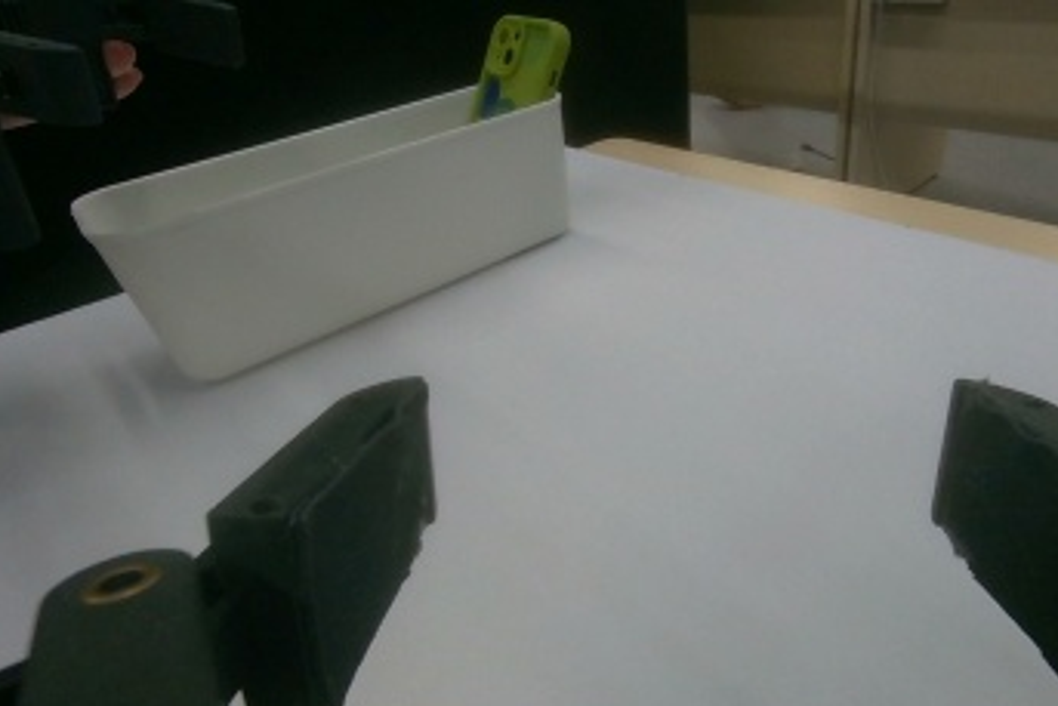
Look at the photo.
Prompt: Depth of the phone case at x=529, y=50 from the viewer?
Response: 0.444 m

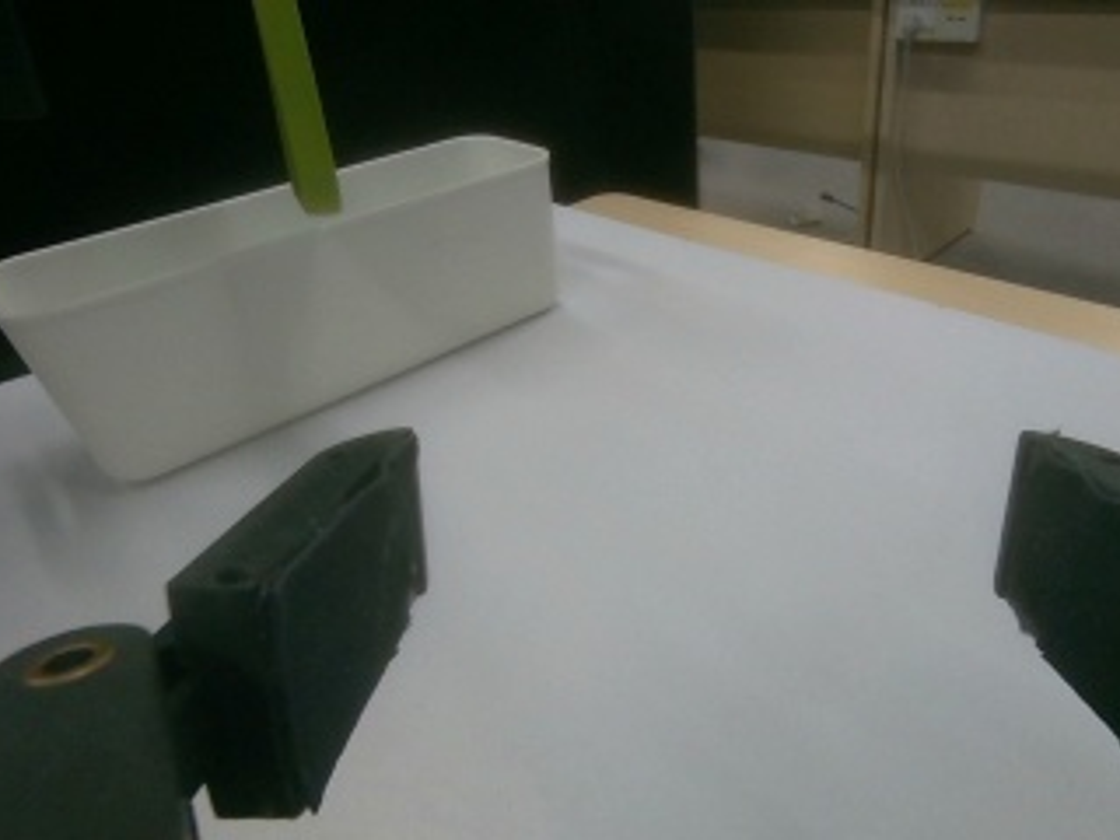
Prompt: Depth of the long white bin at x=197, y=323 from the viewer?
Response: 0.343 m

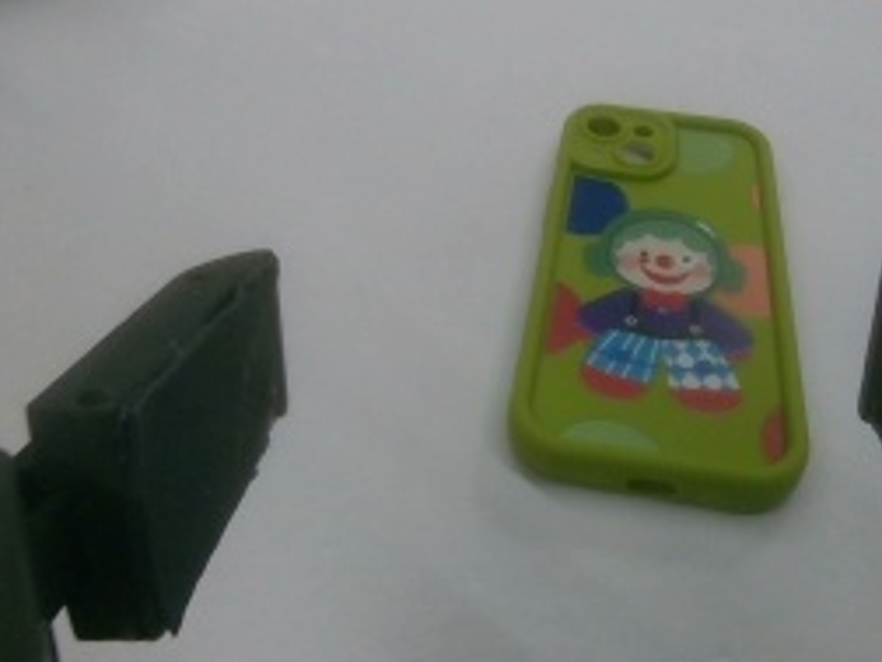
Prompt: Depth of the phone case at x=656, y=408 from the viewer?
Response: 0.193 m

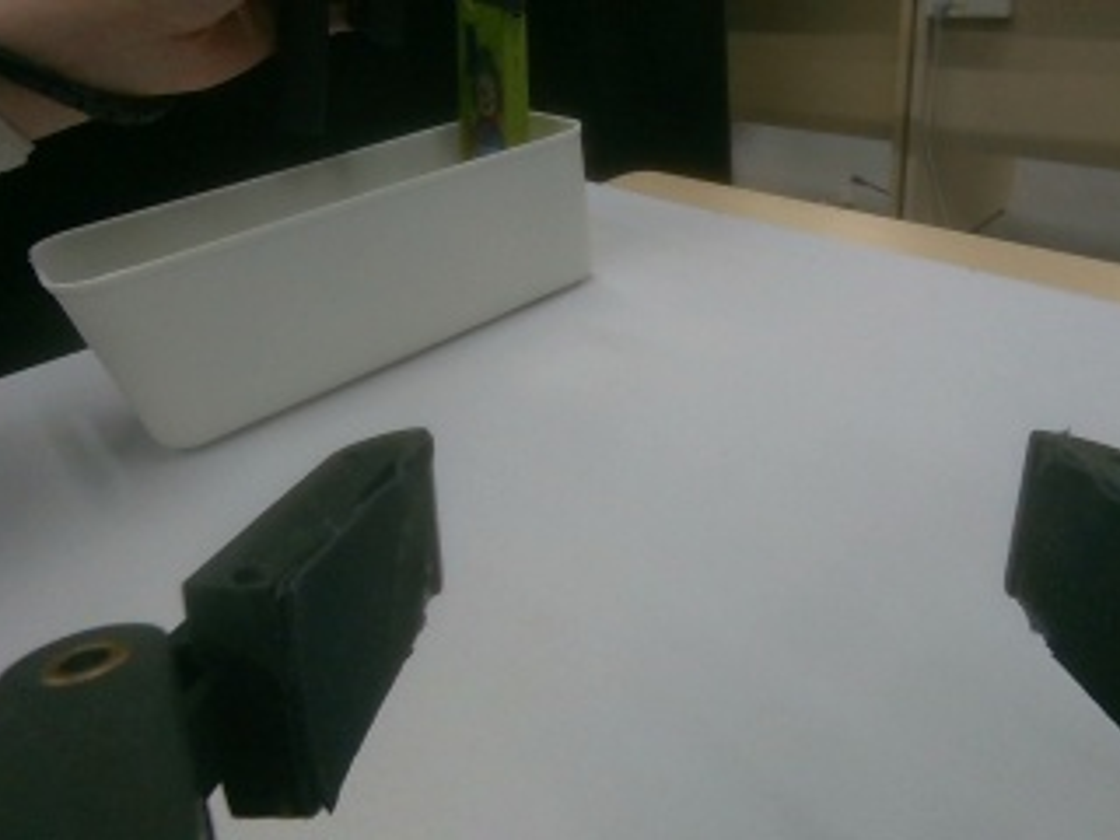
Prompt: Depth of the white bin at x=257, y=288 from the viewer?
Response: 0.355 m

